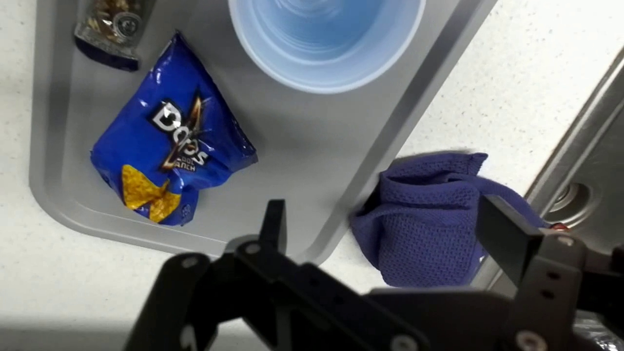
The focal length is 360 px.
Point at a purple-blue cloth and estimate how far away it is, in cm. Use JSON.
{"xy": [415, 222], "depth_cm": 34.6}
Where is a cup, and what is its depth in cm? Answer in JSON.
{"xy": [323, 44], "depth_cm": 23.6}
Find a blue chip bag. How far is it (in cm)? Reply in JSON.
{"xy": [172, 147], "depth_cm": 27.9}
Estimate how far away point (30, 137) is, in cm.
29.8
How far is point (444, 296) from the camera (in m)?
0.092
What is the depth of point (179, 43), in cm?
26.9
